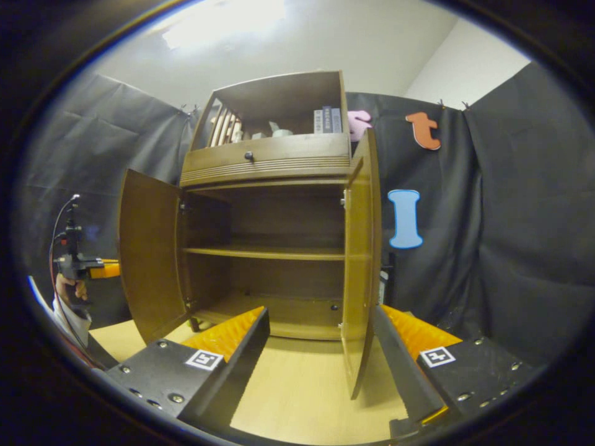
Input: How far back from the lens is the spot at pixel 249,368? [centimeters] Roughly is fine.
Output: Maybe 9 centimeters.
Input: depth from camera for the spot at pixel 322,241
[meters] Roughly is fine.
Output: Somewhere near 0.85 meters.
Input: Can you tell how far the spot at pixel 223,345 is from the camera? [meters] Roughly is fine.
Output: Somewhere near 0.09 meters.
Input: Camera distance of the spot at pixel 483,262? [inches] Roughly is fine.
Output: Depth: 26 inches.
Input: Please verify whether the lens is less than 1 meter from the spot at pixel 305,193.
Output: yes
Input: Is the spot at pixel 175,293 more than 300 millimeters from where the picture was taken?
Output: yes
